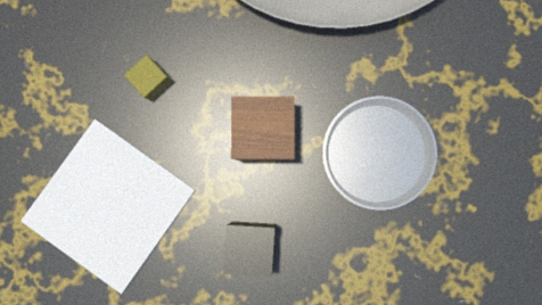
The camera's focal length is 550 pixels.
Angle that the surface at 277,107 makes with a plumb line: 90 degrees
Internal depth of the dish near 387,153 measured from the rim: 1.5 centimeters
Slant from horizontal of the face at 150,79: 1 degree
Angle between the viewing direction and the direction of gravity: 4 degrees
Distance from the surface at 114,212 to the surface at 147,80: 9.8 centimeters
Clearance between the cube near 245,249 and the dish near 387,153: 4.9 centimeters
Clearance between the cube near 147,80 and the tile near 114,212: 3.4 centimeters
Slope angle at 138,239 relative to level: 0 degrees
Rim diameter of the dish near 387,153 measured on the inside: 7.6 centimeters
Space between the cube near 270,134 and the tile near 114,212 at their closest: 3.7 centimeters
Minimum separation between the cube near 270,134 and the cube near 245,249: 4.4 centimeters
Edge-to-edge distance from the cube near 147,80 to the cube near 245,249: 10.5 centimeters
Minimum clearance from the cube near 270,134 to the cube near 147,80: 5.0 centimeters
